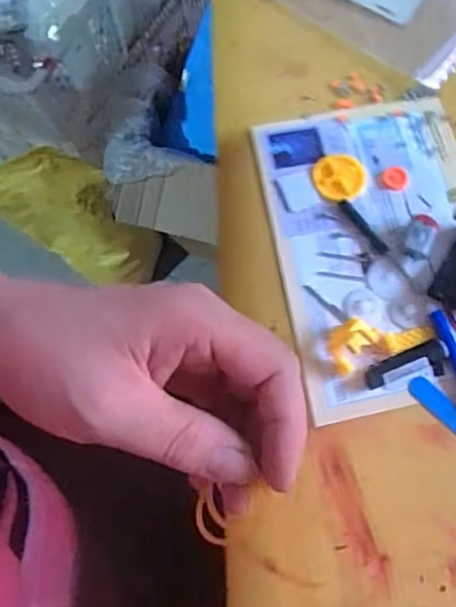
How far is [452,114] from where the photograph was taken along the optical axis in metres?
0.389

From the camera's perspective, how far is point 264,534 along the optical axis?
324mm

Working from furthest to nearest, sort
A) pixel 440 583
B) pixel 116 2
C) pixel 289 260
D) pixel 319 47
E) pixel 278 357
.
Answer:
1. pixel 116 2
2. pixel 319 47
3. pixel 289 260
4. pixel 440 583
5. pixel 278 357

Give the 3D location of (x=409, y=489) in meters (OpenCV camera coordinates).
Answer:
(0.099, 0.099, 0.319)

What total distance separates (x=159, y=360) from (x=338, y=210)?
0.184 metres

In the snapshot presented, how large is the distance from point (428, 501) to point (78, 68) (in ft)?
2.609

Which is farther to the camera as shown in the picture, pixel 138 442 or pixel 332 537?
pixel 332 537

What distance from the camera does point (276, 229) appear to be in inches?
15.00

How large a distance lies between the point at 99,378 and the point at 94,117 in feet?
2.666

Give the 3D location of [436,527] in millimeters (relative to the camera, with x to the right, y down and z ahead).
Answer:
(111, 117, 312)

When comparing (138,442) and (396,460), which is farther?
(396,460)

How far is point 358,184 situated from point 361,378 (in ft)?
0.421

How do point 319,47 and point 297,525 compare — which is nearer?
point 297,525

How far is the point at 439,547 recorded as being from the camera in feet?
1.014

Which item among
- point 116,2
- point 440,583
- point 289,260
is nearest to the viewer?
point 440,583

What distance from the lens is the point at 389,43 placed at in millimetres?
423

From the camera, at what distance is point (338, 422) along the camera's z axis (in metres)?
0.333

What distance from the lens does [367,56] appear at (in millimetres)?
420

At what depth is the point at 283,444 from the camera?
0.783 ft

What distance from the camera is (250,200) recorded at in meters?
0.413

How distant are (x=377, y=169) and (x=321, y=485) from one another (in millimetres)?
202

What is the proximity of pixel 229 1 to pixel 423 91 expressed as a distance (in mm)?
176

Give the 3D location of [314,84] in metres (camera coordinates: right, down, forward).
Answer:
(0.063, -0.160, 0.412)
